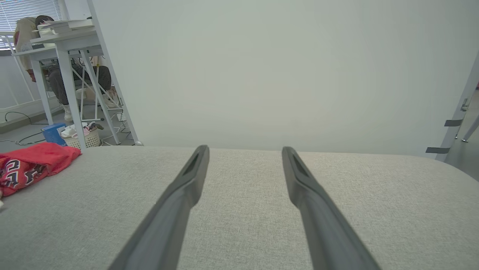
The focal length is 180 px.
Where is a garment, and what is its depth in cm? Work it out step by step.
Pixel: (34, 165)
Edge pixels: (32, 145), (41, 179)
Apparent size = sqrt((41 - 32)**2 + (179 - 145)**2) = 35 px
Real size ~ 8.6 cm
Distance from the camera = focal length * real size / apparent size = 180 * 8.6 / 35 = 44.2 cm
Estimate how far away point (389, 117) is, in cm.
54.7
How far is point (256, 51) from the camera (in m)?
0.57
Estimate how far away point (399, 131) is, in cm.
55.7
